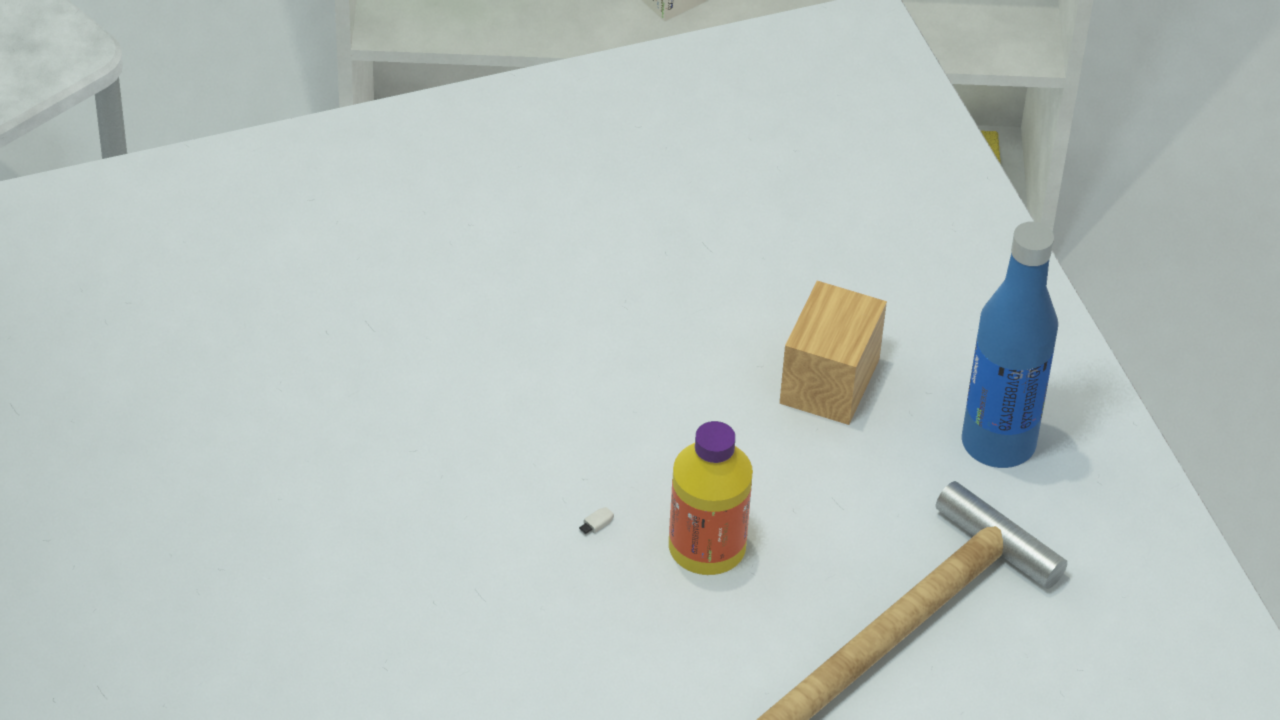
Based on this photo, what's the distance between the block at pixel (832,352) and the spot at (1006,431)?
0.15 metres

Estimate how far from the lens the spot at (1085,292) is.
4.07 metres

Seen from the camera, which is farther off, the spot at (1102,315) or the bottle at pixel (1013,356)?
the spot at (1102,315)

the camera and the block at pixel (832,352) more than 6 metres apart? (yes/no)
no

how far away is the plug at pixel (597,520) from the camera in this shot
2.62 metres

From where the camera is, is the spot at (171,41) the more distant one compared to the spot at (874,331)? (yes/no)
yes

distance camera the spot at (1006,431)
2.65 metres

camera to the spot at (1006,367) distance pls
2.60 metres

